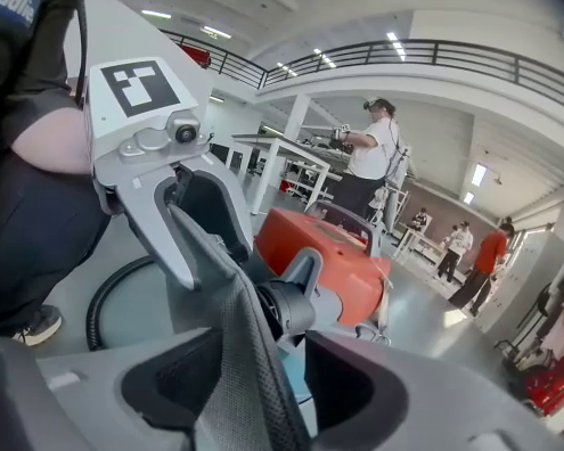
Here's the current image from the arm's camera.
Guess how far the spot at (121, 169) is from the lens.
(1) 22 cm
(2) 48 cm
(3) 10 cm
(3)

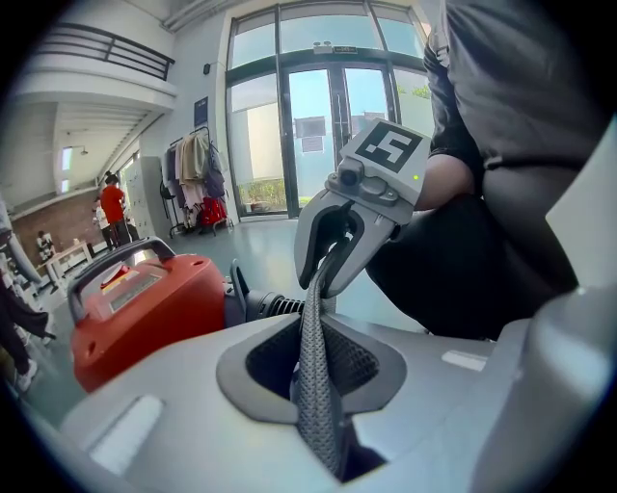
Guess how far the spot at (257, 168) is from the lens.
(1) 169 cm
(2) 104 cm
(1)

